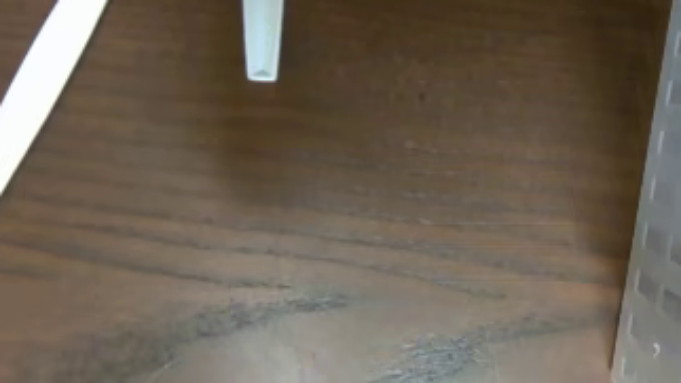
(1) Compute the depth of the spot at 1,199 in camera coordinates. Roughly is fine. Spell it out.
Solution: twenty-one centimetres
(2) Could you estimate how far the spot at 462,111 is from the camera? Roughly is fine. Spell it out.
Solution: twenty centimetres
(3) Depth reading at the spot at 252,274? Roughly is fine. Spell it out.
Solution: twenty-one centimetres
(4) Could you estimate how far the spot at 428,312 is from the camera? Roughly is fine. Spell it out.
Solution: twenty-one centimetres
